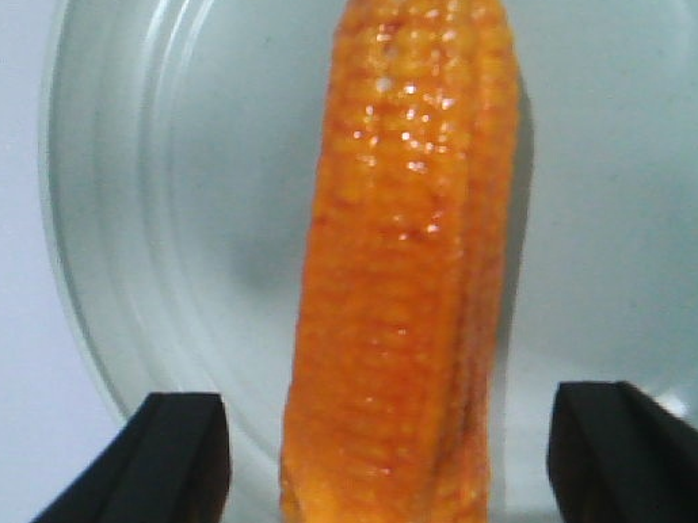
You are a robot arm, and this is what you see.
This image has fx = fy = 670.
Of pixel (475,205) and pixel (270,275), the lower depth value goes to pixel (475,205).
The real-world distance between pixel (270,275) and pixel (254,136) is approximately 1.4 inches.
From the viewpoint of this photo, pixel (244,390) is 6.9 inches away.
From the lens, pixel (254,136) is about 6.5 inches away.
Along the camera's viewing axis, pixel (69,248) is 6.7 inches out.
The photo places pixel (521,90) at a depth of 5.5 inches.
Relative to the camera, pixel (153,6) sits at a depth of 6.3 inches.
